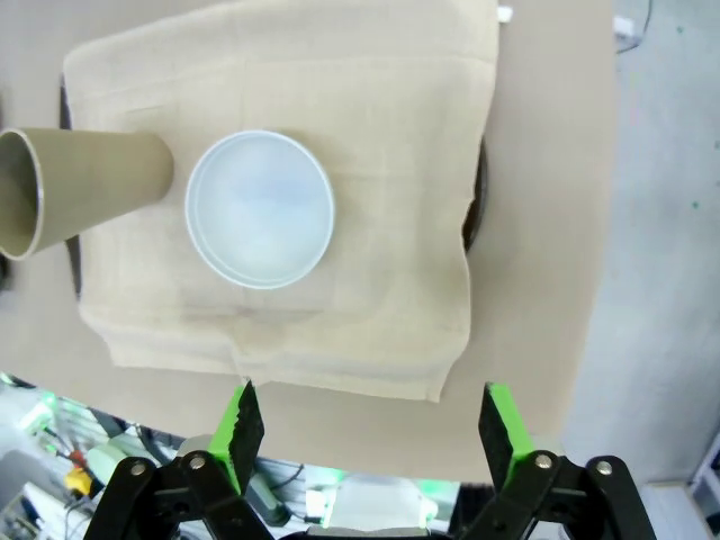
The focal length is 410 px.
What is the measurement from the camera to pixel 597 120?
0.889 ft

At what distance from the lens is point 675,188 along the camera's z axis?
3.401 ft

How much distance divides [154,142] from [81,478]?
0.802 m

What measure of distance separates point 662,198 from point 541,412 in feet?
3.720

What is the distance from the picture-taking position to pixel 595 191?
11.36 inches

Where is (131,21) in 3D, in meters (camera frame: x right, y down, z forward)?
(-0.226, -0.252, 0.299)

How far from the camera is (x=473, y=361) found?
35.0 centimetres

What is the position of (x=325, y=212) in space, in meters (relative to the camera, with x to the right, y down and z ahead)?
(-0.028, -0.052, 0.316)

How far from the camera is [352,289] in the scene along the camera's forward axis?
0.335 metres

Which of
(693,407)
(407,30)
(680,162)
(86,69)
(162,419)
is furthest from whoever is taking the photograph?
(693,407)

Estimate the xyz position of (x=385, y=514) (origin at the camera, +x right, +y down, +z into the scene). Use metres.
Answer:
(0.034, 0.332, 0.508)

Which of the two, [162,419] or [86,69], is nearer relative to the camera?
[86,69]

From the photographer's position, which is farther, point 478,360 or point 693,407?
point 693,407

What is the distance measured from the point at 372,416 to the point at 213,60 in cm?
35.6

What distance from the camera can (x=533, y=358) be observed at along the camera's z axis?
34.0 cm

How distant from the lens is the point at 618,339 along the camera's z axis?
1218 mm

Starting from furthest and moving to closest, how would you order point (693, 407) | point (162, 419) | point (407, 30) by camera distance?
point (693, 407)
point (162, 419)
point (407, 30)

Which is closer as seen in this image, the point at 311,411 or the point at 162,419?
the point at 311,411

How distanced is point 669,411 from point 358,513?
1480 millimetres

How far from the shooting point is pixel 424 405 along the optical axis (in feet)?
1.217

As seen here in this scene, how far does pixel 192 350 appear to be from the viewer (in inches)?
15.11

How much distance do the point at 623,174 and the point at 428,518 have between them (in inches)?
43.91

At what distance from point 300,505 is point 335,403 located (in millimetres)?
371
